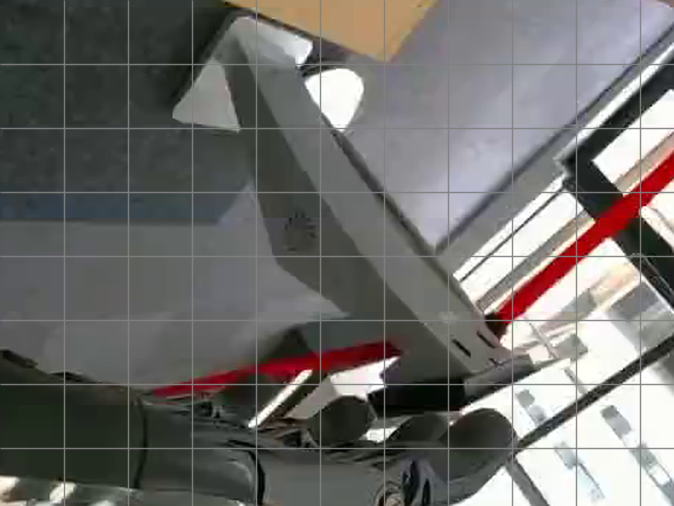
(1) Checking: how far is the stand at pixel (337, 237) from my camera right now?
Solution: approximately 1.32m
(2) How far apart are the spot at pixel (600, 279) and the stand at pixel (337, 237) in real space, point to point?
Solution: approximately 2.52m
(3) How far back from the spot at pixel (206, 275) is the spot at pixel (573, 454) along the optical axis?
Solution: approximately 1.02m
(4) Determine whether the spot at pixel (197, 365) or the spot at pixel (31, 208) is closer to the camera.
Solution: the spot at pixel (31, 208)
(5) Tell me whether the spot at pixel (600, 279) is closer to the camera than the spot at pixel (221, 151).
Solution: no
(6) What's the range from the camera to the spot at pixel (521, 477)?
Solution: approximately 3.63m
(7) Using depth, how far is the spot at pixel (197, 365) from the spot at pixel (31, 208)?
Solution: approximately 1.62m
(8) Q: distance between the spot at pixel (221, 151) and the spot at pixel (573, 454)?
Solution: approximately 2.68m
